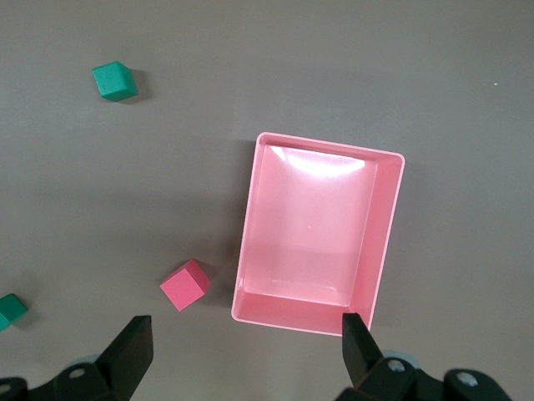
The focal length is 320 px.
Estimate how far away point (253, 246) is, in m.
0.633
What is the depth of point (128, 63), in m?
0.593
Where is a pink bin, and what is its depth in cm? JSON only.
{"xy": [323, 196], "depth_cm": 61.7}
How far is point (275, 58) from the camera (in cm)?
58.8
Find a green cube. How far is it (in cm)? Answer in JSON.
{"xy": [113, 77], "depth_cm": 55.0}
